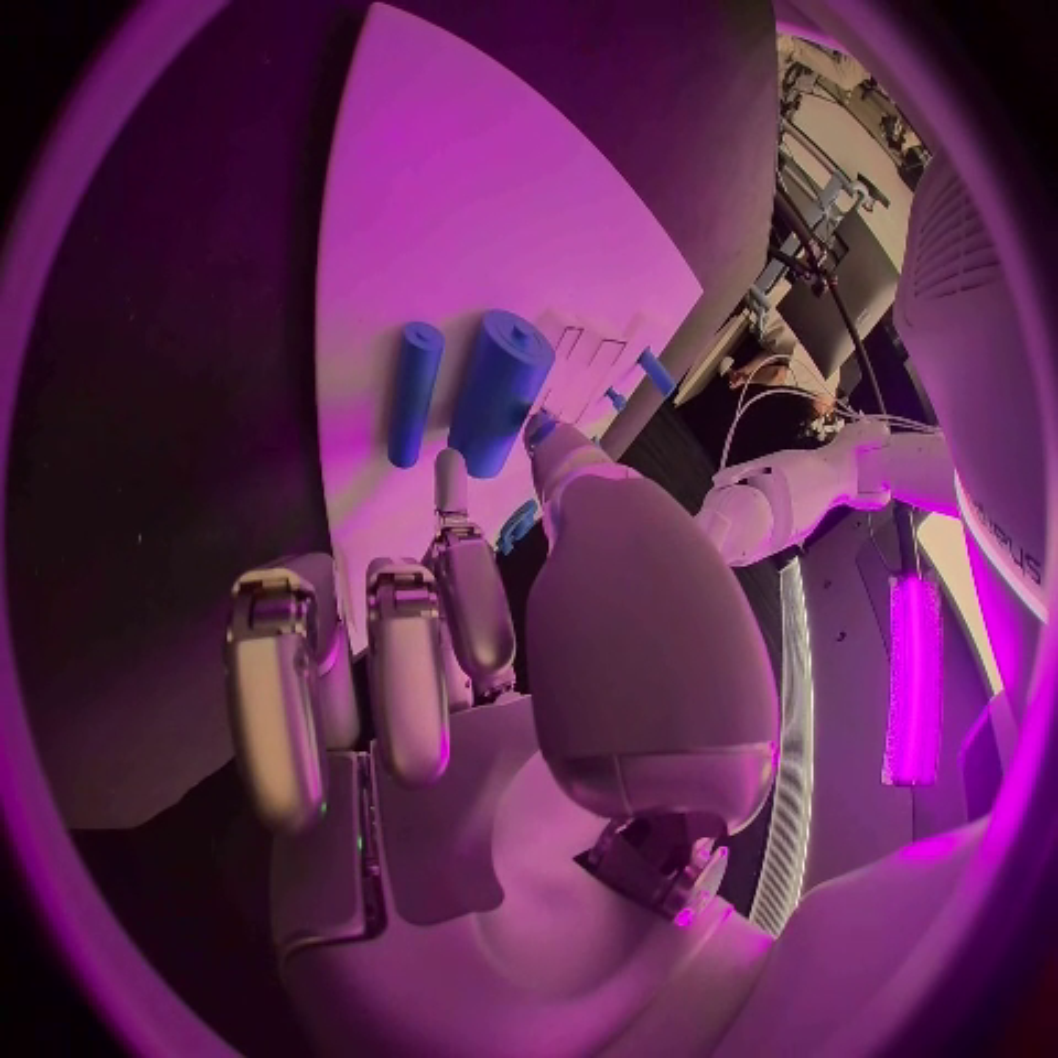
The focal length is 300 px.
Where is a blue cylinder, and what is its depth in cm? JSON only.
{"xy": [508, 364], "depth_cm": 10.1}
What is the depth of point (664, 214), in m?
0.13
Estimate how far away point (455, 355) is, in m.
0.12
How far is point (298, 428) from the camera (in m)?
0.09
